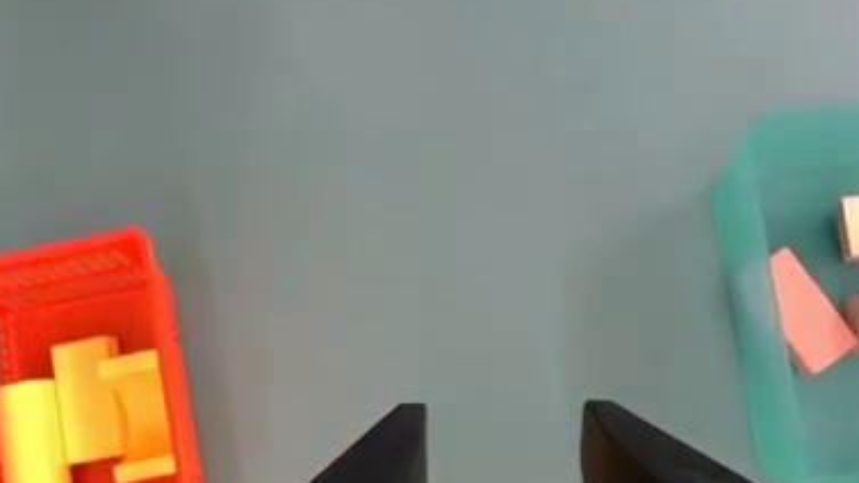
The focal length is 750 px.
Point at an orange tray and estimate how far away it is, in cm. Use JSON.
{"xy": [3, 306], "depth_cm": 37.5}
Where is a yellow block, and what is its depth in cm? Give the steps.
Pixel: (87, 402)
Edges: (82, 341), (100, 458)
Span in pixels = sqrt((100 - 82)^2 + (458 - 341)^2) = 118 px
Physical span: about 5.9 cm
Depth = focal length * physical span / span in pixels = 750 * 5.9 / 118 = 37.5 cm
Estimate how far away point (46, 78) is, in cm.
40.8
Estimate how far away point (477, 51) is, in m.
0.411
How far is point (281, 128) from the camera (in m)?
0.405
